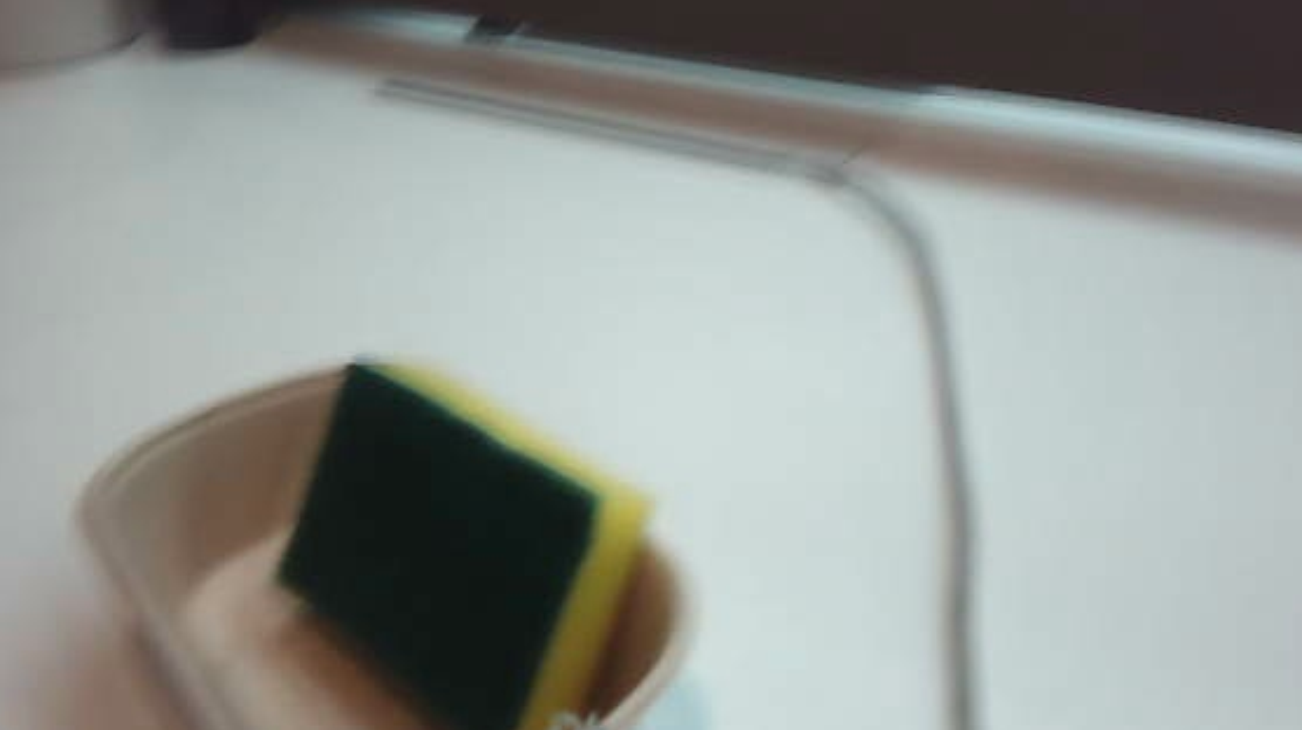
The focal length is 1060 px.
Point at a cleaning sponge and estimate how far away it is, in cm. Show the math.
Position in the image: (462, 553)
Edge pixels: (384, 678), (527, 428)
Apparent size = √((527 − 384)² + (678 − 428)²) = 288 px
True size ≈ 7.7 cm
Depth = focal length × true size / apparent size = 1060 × 7.7 / 288 = 28.3 cm
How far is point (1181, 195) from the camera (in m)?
0.61
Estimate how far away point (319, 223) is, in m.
0.60
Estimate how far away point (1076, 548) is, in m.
0.35
